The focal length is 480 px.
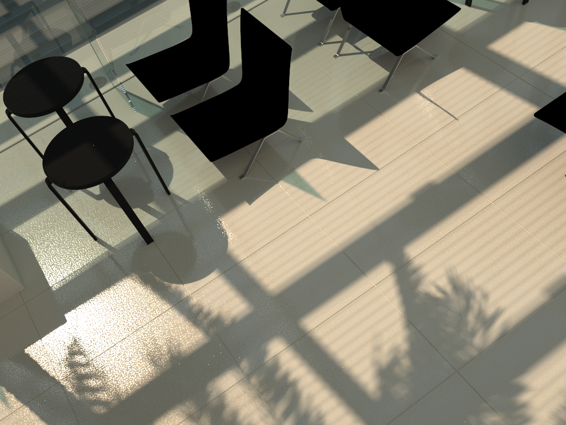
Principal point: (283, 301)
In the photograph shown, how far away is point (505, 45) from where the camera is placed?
4.41m

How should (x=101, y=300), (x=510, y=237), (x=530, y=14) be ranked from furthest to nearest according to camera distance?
(x=530, y=14) → (x=101, y=300) → (x=510, y=237)

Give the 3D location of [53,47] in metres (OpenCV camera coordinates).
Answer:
(-2.10, -2.33, 4.41)

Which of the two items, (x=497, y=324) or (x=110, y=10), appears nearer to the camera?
(x=497, y=324)

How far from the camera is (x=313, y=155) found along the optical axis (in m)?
4.16

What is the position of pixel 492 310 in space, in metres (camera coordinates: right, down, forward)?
(1.43, 0.06, 3.28)

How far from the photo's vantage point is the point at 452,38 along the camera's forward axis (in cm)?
456

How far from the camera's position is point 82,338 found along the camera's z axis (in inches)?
145

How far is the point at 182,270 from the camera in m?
3.82

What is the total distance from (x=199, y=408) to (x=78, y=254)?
179cm

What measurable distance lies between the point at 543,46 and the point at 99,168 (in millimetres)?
3996

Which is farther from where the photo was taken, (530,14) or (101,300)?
(530,14)

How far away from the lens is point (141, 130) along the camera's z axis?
4636 mm

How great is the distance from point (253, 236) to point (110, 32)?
8.50 feet

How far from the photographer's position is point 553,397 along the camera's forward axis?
2.97 m

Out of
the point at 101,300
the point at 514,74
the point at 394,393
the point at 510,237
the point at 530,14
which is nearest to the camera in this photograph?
the point at 394,393

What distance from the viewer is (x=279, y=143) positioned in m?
4.29

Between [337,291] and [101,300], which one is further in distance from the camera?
[101,300]

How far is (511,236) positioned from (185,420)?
2.67m

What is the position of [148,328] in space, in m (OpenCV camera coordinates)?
(-1.01, 0.20, 3.63)

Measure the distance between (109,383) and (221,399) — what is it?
0.86 metres

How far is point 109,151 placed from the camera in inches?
136

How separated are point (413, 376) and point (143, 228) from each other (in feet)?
7.66
